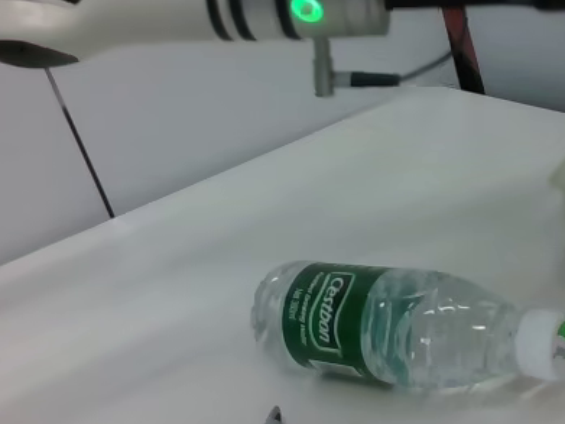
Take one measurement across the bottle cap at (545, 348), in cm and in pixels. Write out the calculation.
Real span ≈ 3.1 cm
Endpoints: (545, 310), (545, 379)
Span in the image = 379 - 310 = 69 px
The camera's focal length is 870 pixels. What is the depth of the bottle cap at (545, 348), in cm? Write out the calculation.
Distance = focal length × real span / span in the image = 870 × 3.1 / 69 = 39.1 cm
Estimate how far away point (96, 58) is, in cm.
80.2
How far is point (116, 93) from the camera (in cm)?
82.1
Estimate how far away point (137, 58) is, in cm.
81.9
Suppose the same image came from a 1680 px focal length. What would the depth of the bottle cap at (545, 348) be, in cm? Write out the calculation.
Distance = focal length × real span / span in the image = 1680 × 3.1 / 69 = 75.5 cm
